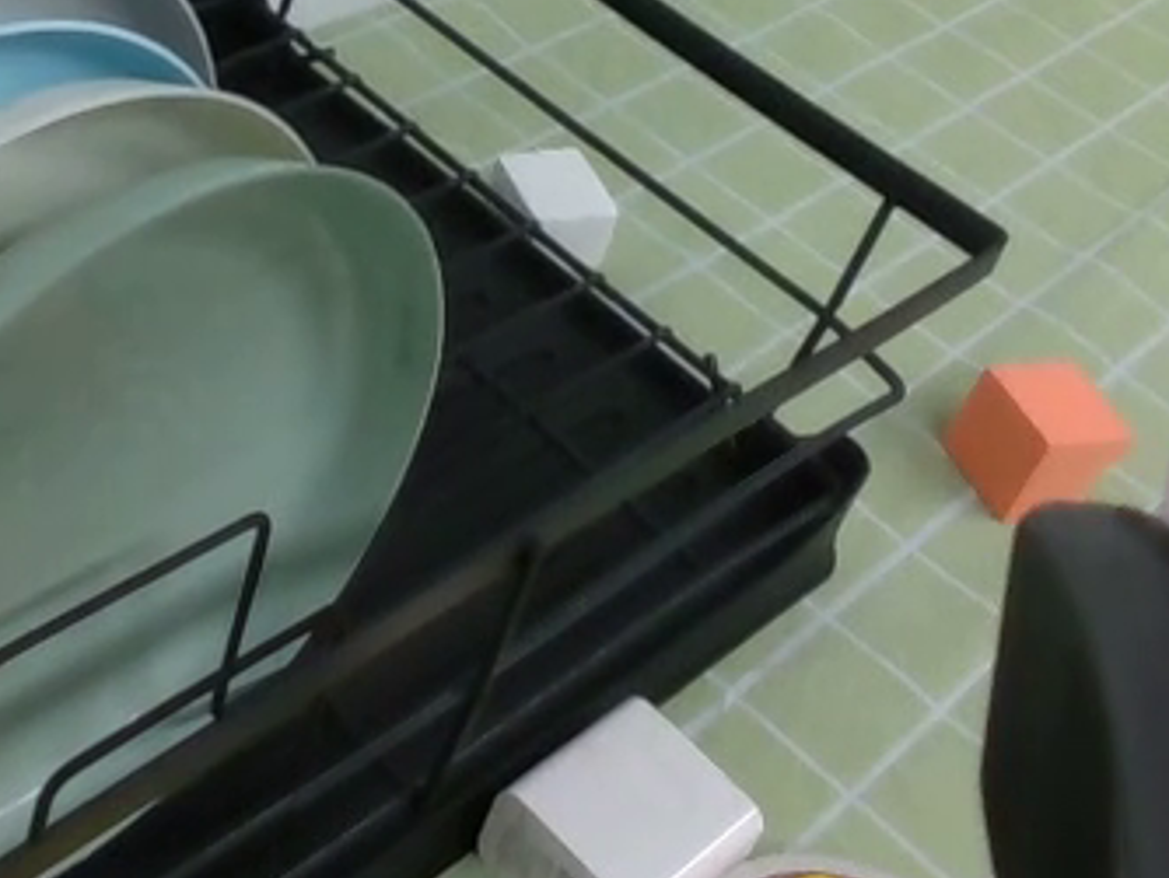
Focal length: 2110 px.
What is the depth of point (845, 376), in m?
0.740
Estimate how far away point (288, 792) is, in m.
0.505
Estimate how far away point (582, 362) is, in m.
0.687
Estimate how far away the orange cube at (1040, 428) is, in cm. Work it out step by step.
Physical size ≈ 5.5 cm
Edge pixels: (966, 485), (1098, 386)
Size in the image = √((1098 − 966)² + (485 − 386)²) = 165 px
Distance from the camera = focal length × physical size / size in the image = 2110 × 5.5 / 165 = 70.3 cm
